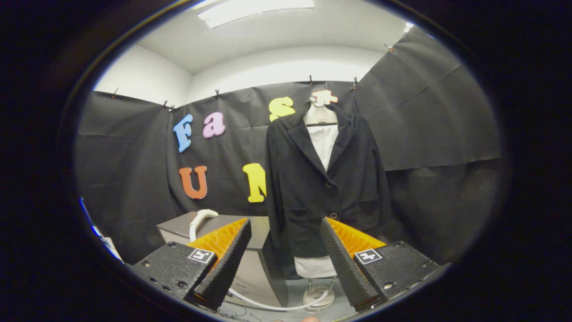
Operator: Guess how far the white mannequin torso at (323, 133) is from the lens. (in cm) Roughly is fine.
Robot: Approximately 49 cm.
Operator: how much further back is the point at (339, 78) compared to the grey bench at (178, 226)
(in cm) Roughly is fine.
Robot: Roughly 61 cm farther from the camera.
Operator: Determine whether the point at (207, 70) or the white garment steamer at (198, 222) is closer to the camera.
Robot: Pretty sure it's the white garment steamer at (198, 222).
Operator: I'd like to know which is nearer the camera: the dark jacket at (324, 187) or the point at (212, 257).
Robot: Pretty sure it's the point at (212, 257).
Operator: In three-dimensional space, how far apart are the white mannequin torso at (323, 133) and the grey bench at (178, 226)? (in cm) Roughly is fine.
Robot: Somewhere around 77 cm.
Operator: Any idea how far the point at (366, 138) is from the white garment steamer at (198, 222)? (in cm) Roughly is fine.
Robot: 78 cm
